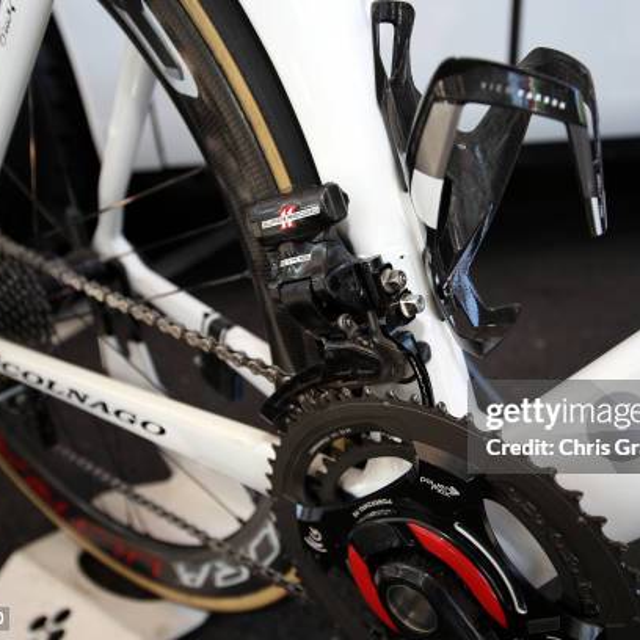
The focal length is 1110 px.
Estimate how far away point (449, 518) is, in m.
0.571
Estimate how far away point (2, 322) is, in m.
0.778
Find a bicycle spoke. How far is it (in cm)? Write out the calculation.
Location: (132, 198)
Edges: (43, 237), (203, 168)
Apparent size = √((203 − 43)² + (237 − 168)²) = 174 px
True size ≈ 12.0 cm
Distance from the camera = focal length × true size / apparent size = 1110 × 12.0 / 174 = 76.6 cm
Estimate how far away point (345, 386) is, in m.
0.566
